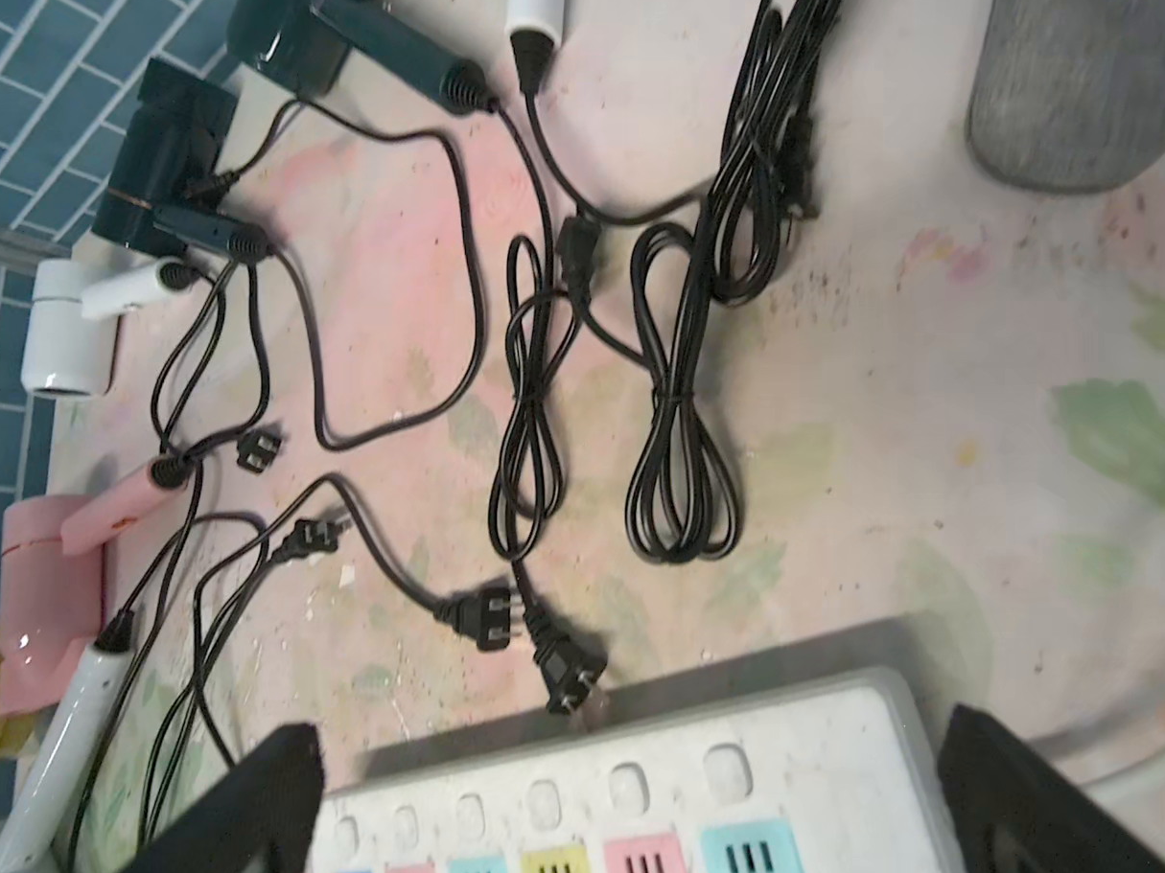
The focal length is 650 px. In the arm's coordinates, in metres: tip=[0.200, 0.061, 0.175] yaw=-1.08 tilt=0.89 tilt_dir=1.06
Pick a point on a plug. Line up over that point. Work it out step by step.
Plug: at (570, 673)
Going straight down, the gripper lands at: (874, 631)
Error right in the picture: about -0.124 m
Error up in the picture: about -0.023 m
Picture right, in the arm's axes = (cos(yaw), sin(yaw)) = (cos(-1.08), sin(-1.08)) = (0.471, -0.882)
Picture up, in the arm's axes = (-sin(yaw), cos(yaw)) = (0.882, 0.471)
Move = error right * picture right + error up * picture up = -0.124 * (0.471, -0.882) + (-0.023) * (0.882, 0.471) = (-0.079, 0.099) m
Goal = tip + move = (0.200, 0.061) + (-0.079, 0.099) = (0.121, 0.160) m
Distance to move = sqrt((-0.079)^2 + 0.099^2) = 0.127 m
Already lined up (within 0.02 m)? 0.127 >= 0.02, so no
